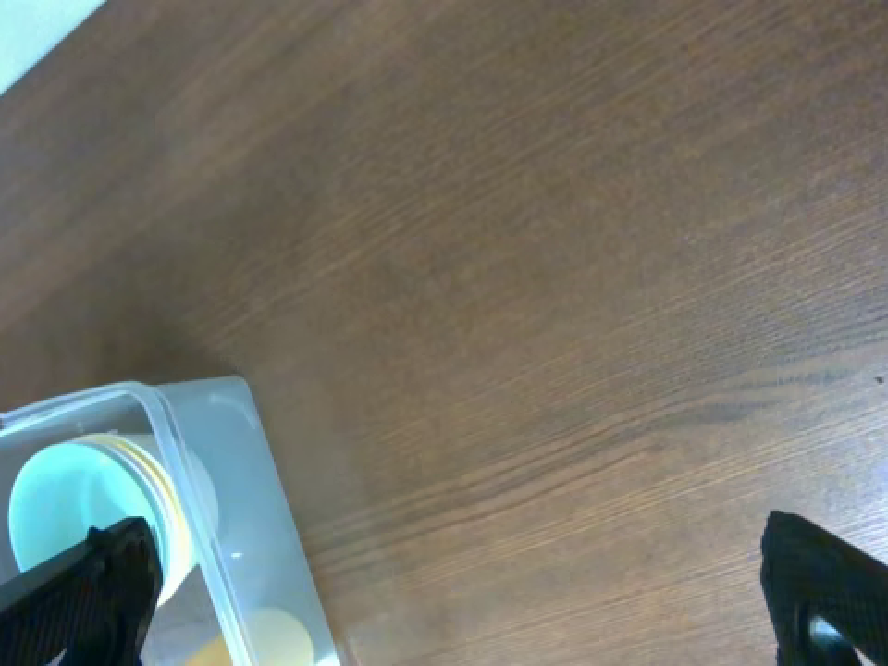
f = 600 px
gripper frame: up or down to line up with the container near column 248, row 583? Shift down.
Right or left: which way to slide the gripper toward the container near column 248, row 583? That's left.
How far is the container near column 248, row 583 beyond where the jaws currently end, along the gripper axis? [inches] Approximately 6.7 inches.
